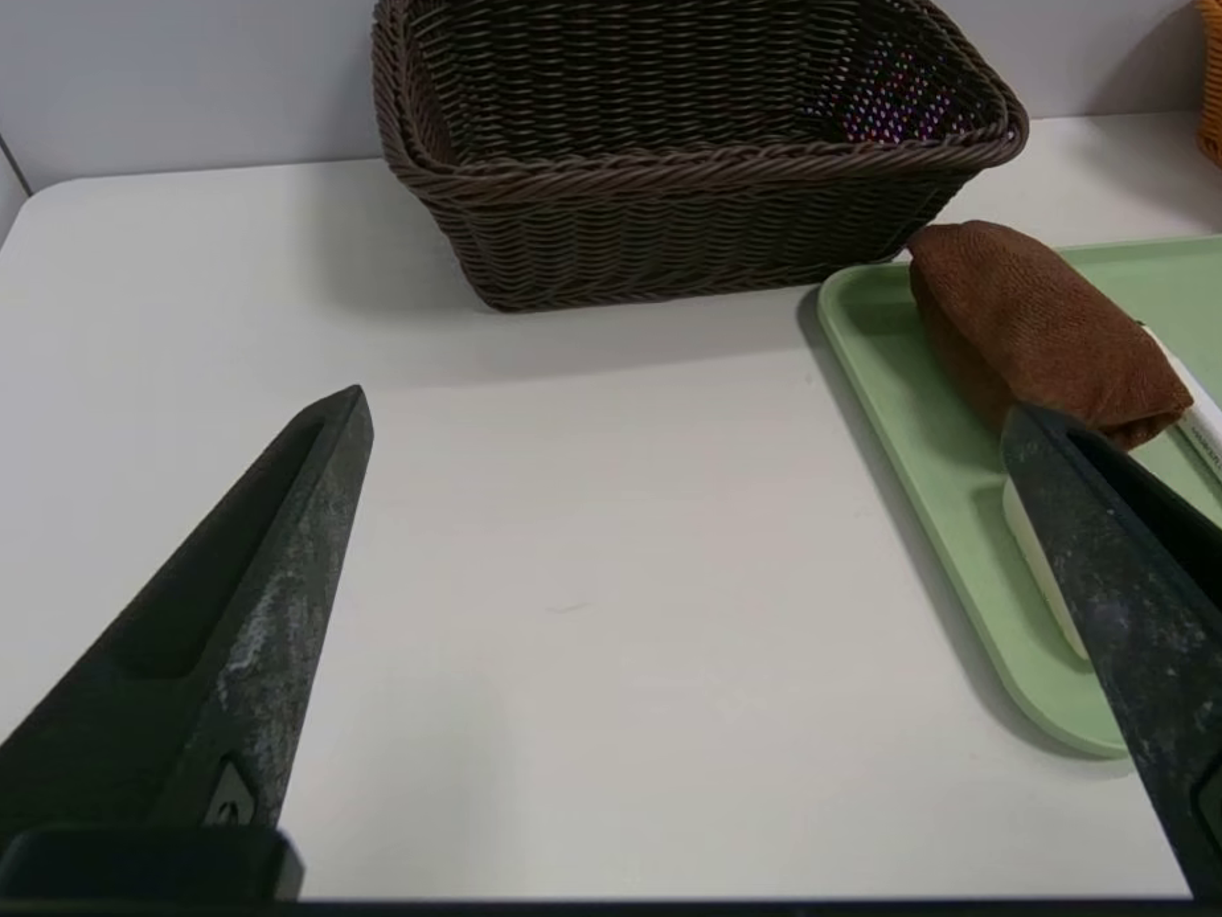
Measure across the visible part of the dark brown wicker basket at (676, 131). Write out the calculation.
Real size ≈ 29.2 cm
Edge pixels: (384, 150), (1017, 101)
Apparent size = √((1017 - 384)² + (150 - 101)²) = 635 px
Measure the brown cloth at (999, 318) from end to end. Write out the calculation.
Real size ≈ 13.5 cm
Edge pixels: (911, 241), (1141, 442)
Apparent size = √((1141 - 911)² + (442 - 241)²) = 305 px
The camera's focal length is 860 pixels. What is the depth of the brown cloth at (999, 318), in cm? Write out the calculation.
Distance from the camera = focal length · real size / apparent size = 860 · 13.5 / 305 = 38.1 cm
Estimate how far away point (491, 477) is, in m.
0.370
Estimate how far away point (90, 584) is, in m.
0.331
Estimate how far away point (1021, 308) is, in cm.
36.1
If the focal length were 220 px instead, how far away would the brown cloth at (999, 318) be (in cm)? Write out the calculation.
Distance from the camera = focal length · real size / apparent size = 220 · 13.5 / 305 = 9.7 cm
